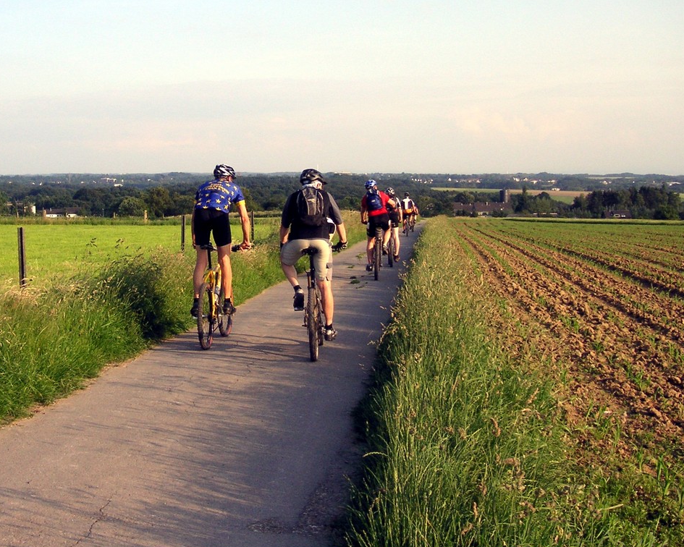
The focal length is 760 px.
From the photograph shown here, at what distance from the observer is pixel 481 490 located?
3.58m

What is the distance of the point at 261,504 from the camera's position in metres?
4.37

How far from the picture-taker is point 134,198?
70687mm

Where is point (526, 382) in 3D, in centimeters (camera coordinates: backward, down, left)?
(-588, 84, -143)

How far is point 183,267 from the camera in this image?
11449mm

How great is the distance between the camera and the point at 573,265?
78.0 feet

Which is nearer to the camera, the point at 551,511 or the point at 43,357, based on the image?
the point at 551,511

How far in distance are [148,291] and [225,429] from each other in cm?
434

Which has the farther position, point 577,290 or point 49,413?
point 577,290

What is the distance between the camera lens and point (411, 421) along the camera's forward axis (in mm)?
4698

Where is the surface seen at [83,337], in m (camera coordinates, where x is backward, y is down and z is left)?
(-7.68, 0.65, 2.61)

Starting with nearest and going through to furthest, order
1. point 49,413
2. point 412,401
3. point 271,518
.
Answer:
point 271,518, point 412,401, point 49,413

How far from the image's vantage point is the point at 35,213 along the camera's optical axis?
58244 millimetres

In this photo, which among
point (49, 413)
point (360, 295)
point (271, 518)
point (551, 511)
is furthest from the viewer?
point (360, 295)

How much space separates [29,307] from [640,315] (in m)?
9.78

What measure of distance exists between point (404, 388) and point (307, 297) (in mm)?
3999

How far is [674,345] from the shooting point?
10.1m

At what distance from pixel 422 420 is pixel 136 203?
66891 mm

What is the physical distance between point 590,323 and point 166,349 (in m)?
6.61

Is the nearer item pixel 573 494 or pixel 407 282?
pixel 573 494

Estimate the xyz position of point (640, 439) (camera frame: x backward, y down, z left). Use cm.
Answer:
(-604, 132, -238)

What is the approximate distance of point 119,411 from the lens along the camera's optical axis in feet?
20.4

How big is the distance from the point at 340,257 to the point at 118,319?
15959mm
